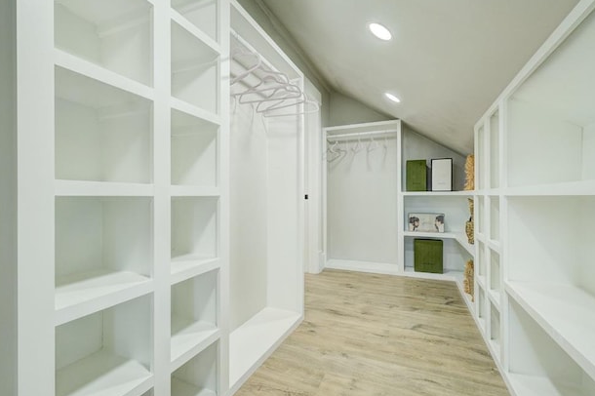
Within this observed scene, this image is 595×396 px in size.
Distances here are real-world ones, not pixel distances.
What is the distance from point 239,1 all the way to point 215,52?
1.10 m

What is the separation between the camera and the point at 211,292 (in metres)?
1.23

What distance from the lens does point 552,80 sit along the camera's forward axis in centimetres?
106

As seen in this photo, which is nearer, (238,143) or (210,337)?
(210,337)

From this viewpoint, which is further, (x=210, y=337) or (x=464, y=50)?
(x=464, y=50)

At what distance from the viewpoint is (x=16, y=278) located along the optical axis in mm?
619

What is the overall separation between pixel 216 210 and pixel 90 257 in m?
0.48

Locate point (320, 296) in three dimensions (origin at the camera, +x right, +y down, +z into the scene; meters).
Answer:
(0.22, 0.95, 2.66)

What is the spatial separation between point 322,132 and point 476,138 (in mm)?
1949

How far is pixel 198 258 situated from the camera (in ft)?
3.96

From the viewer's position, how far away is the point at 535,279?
1.30 meters

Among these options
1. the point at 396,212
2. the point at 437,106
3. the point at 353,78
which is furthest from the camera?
the point at 396,212

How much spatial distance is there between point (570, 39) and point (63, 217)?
69.8 inches

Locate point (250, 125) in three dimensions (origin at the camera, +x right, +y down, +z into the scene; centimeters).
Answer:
(-36, -55, 210)

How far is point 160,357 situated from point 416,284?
268cm

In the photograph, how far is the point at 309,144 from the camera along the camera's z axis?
3487 mm

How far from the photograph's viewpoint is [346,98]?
3838 mm

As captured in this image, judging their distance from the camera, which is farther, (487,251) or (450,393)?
(487,251)

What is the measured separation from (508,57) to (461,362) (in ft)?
5.36

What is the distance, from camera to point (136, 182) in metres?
0.96

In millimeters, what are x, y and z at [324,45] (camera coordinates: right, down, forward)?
(230, -1299, 2357)

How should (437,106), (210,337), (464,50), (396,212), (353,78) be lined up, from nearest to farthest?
(210,337)
(464,50)
(437,106)
(353,78)
(396,212)

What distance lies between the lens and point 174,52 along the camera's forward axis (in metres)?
1.20
